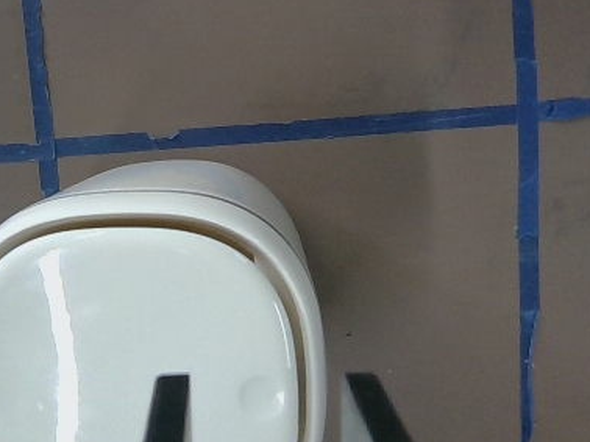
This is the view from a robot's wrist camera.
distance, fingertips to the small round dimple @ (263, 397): 8.3 centimetres
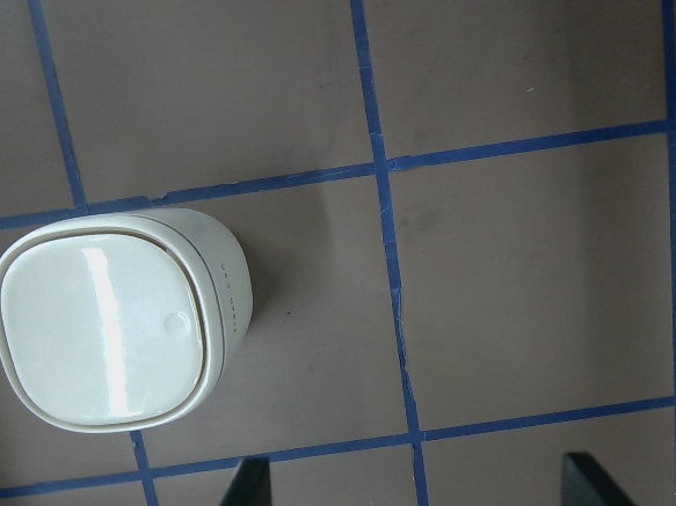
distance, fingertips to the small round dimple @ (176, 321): 20.1 centimetres
